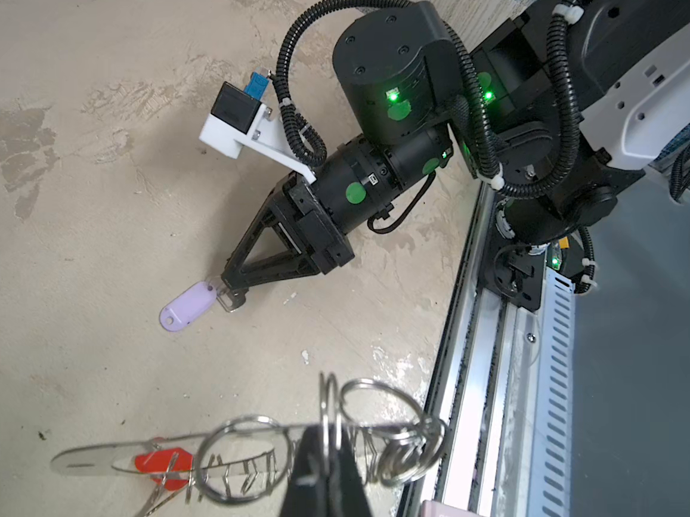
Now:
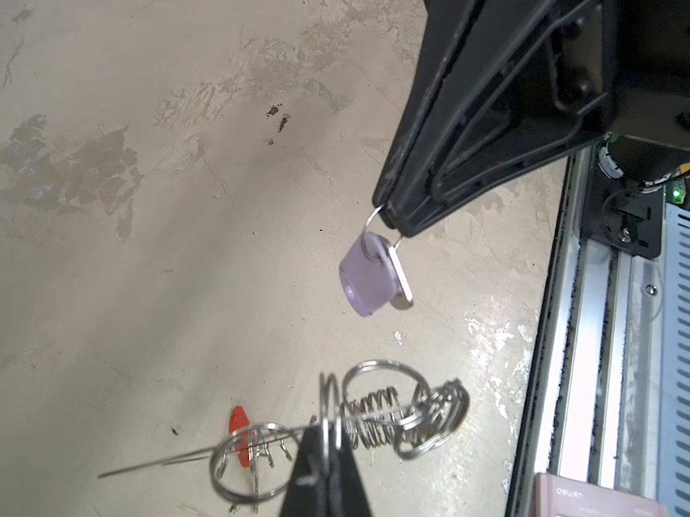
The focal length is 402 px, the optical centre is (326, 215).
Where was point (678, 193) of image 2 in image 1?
[556, 261]
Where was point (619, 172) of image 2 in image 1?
[511, 233]
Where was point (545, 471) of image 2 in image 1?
[431, 500]
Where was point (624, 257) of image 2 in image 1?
[511, 307]
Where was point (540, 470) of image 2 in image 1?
[426, 499]
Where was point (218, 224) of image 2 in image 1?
[134, 220]
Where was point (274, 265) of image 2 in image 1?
[188, 269]
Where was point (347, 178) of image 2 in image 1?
hidden
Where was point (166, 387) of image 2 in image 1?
[40, 384]
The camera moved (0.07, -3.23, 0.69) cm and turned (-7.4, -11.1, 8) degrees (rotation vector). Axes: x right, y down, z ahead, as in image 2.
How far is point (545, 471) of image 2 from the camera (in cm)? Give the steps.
In image 1: (431, 500)
Lens distortion: small, but non-square pixels can throw off triangulation
Depth by eye ≈ 30.0 cm
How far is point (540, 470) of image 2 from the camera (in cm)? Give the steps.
In image 1: (426, 499)
Lens distortion: small, but non-square pixels can throw off triangulation
Depth by eye ≈ 30.2 cm
